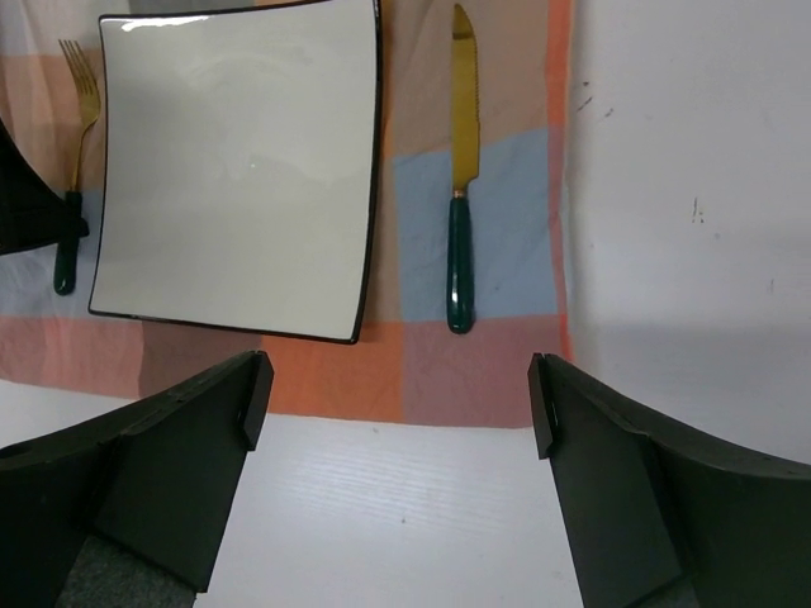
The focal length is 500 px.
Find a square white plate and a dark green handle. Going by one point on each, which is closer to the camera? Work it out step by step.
Square white plate: at (243, 113), depth ≈ 33.2 cm
Dark green handle: at (460, 237), depth ≈ 29.3 cm
Depths: 29.3 < 33.2
Closer to the camera: dark green handle
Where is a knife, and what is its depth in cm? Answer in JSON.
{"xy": [463, 47], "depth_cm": 28.7}
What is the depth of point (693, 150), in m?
0.267
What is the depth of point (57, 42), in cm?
36.9
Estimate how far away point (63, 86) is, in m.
0.371
